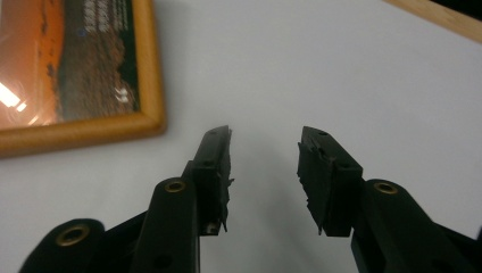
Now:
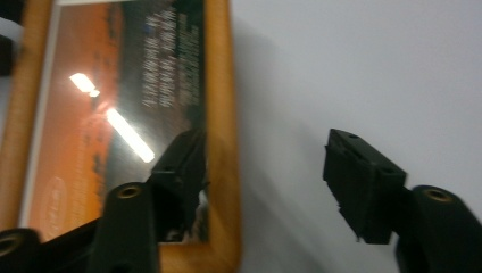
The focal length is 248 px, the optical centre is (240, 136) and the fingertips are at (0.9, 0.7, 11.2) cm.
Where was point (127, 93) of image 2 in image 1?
[72, 23]
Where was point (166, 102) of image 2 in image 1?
[104, 29]
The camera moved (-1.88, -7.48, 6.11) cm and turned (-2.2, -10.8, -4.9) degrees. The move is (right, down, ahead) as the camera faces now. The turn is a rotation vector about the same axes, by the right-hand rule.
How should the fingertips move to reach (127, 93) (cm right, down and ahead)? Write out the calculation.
Match in image 1: (72, 23)
Lens distortion: small
Without the rotation = (72, 23) rotated by (2.2, 10.8, 4.9) degrees = (140, 12)
Disparity in y = 12 - 93 = -81 px
Pixels from centre = 12 - 136 = -124 px
Depth = (focal length * move down - pixels from centre * move ahead) / disparity = (248 * (-7.48) - (-124) * 6.11) / (-81) = (-1855.04 - (-757.64)) / (-81) = -1097.4 / (-81) = 13.5 cm
Right of the camera = (x - centre x) * depth / focal length = (127 - 240) * 13.5 / 248 = -6.2 cm
Down from the camera = (y - centre y) * depth / focal length = (93 - 136) * 13.5 / 248 = -2.3 cm
From the fingertips = (right, down, depth) - fingertips = (-6.2, -2.3, 13.5) - (0.9, 0.7, 11.2) = (-7.1, -3.0, 2.3) cm
Is that point where the fingertips would close? no
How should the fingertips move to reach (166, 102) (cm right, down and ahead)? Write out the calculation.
Match in image 1: (104, 29)
Lens distortion: small
Without the rotation = (104, 29) rotated by (2.2, 10.8, 4.9) degrees = (167, 17)
Disparity in y = 17 - 102 = -85 px
Pixels from centre = 17 - 136 = -119 px
Depth = (focal length * move down - pixels from centre * move ahead) / disparity = (248 * (-7.48) - (-119) * 6.11) / (-85) = (-1855.04 - (-727.09)) / (-85) = -1127.95 / (-85) = 13.3 cm
Right of the camera = (x - centre x) * depth / focal length = (166 - 240) * 13.3 / 248 = -4.0 cm
Down from the camera = (y - centre y) * depth / focal length = (102 - 136) * 13.3 / 248 = -1.8 cm
From the fingertips = (right, down, depth) - fingertips = (-4.0, -1.8, 13.3) - (0.9, 0.7, 11.2) = (-4.9, -2.5, 2.1) cm
Is that point where the fingertips would close? no
